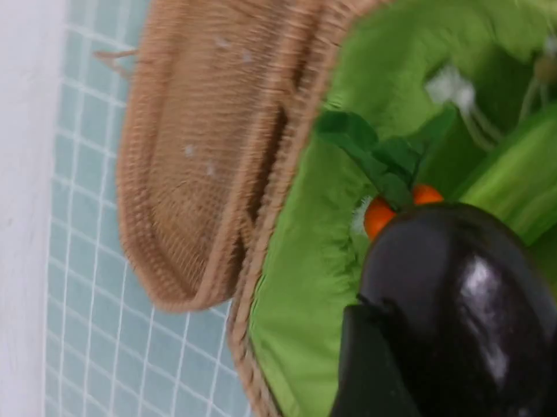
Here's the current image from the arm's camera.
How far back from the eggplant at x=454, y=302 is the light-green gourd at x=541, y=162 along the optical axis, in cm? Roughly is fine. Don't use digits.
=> Eleven centimetres.
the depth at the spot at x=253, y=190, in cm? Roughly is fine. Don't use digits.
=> Twenty-six centimetres.
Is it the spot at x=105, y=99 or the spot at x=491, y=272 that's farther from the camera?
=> The spot at x=105, y=99.
